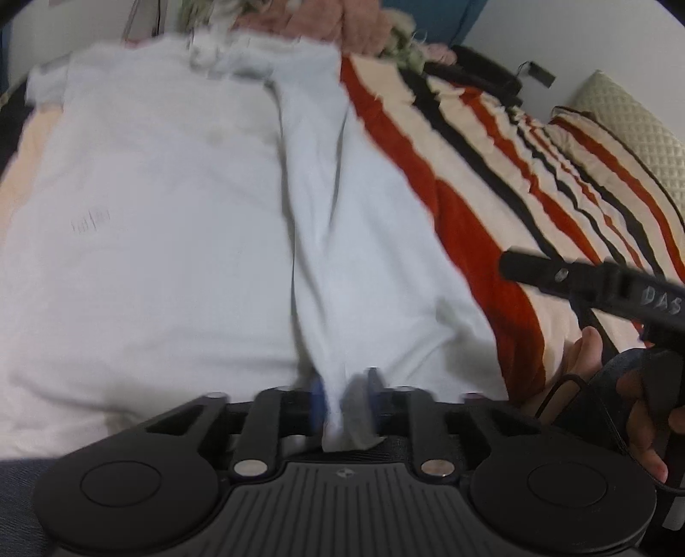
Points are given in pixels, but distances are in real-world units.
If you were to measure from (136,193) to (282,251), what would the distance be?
12.9 cm

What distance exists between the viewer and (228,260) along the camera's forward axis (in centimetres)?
19.2

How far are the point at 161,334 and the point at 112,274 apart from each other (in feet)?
0.179

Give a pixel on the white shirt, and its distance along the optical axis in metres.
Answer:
[171, 223], 0.193 metres

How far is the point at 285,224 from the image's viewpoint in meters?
0.219

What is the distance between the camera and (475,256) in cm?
30.5

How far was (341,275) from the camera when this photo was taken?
0.196 m

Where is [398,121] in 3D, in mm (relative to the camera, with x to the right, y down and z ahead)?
(84, -285, 457)

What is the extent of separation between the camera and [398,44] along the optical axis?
1.094m

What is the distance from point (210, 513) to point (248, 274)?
159mm

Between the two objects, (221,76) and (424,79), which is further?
(424,79)

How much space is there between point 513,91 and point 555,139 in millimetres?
645

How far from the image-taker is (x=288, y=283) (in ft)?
0.638

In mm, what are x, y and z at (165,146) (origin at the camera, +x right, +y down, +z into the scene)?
(-167, -141, 238)

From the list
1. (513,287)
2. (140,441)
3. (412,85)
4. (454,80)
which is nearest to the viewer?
(140,441)

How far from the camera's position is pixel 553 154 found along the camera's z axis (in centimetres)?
82.1

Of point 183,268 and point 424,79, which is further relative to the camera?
point 424,79

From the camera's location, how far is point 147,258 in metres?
0.174
